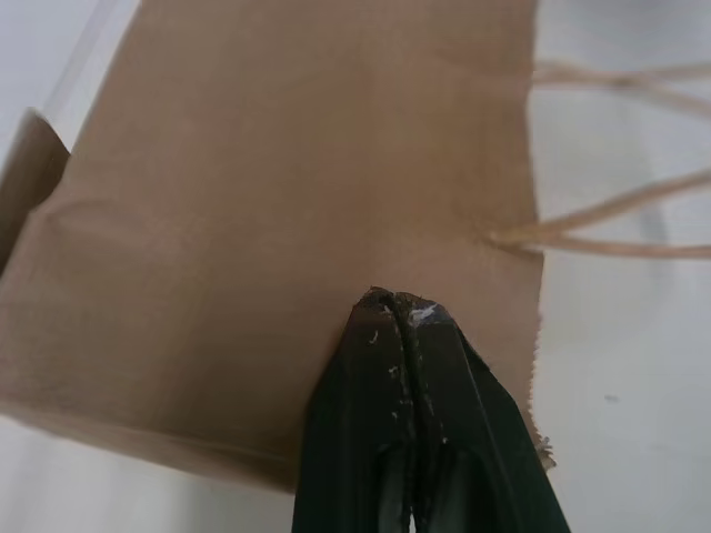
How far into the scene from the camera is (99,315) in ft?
0.29

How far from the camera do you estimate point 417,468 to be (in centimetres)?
6.1

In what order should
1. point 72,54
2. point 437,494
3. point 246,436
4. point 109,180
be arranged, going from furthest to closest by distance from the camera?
1. point 72,54
2. point 109,180
3. point 246,436
4. point 437,494

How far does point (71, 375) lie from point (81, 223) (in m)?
0.03

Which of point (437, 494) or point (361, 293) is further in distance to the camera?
point (361, 293)

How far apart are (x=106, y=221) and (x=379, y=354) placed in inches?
2.75

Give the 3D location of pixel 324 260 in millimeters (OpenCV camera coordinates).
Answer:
(-7, -2, 104)

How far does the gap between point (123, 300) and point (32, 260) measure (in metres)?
0.02

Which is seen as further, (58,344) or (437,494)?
(58,344)

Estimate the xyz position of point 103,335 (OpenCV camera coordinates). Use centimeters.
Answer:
(-5.0, 1.4, 8.7)

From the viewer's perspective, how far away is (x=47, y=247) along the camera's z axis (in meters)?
0.09

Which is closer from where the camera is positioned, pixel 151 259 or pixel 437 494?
pixel 437 494

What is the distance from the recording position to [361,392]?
0.210ft

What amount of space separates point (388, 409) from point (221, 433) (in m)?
0.04

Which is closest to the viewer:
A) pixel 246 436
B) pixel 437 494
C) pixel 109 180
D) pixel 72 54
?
pixel 437 494

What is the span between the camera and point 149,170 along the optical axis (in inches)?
4.20

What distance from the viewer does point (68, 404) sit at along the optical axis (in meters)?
0.08

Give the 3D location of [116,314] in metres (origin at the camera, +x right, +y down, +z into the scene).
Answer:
(-0.049, 0.010, 0.089)

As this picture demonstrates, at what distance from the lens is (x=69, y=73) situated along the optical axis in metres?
0.23

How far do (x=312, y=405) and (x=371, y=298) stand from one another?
3.0 cm

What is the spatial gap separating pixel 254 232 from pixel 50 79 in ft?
0.67

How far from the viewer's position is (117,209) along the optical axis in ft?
0.33

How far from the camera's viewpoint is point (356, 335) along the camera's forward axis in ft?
0.25
